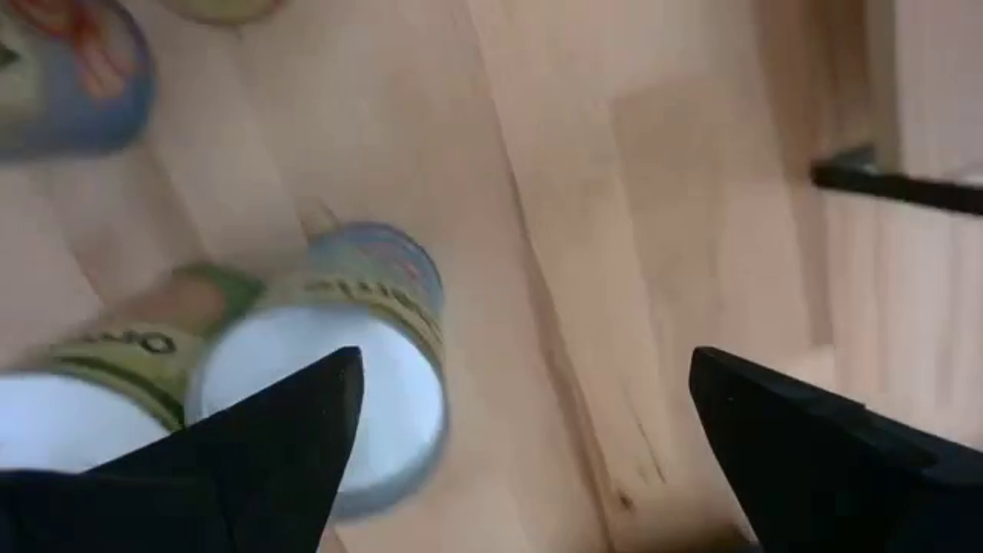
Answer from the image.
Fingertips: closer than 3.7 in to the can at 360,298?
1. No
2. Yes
2. Yes
